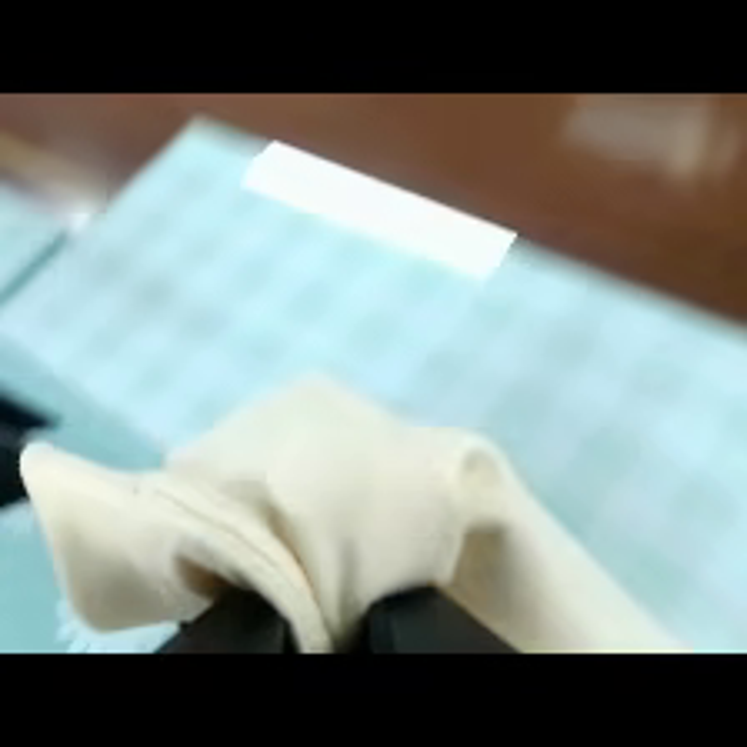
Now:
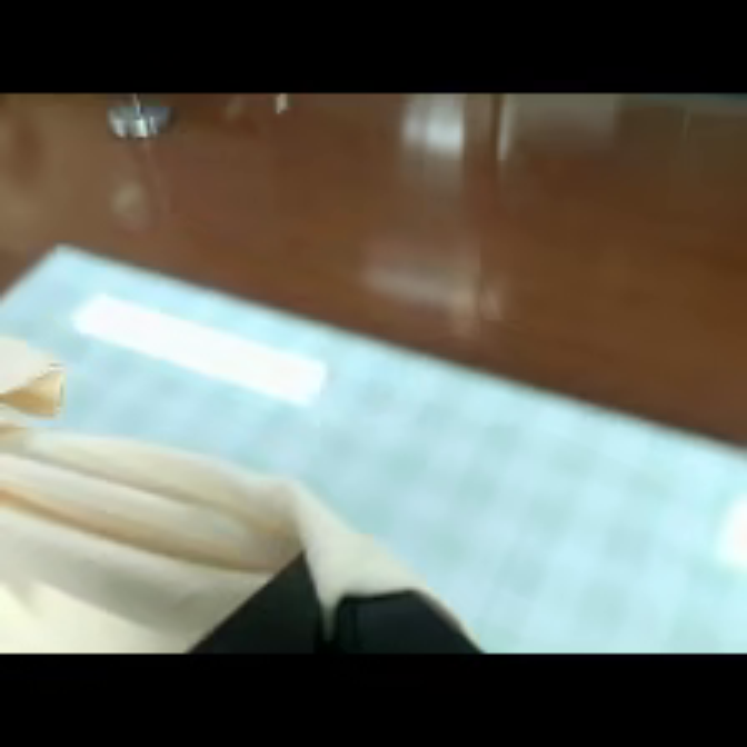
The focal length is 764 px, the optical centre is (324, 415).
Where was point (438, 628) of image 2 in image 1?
on the gripper
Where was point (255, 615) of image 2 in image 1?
on the gripper
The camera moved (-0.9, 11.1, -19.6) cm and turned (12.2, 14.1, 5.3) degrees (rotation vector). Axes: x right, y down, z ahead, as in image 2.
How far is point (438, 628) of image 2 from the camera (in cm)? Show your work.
Match in image 1: it moves with the camera, so can't triangulate
Depth by eye ~ 14.3 cm
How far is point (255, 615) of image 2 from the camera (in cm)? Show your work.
Match in image 1: it moves with the camera, so can't triangulate
Depth by eye ~ 14.8 cm
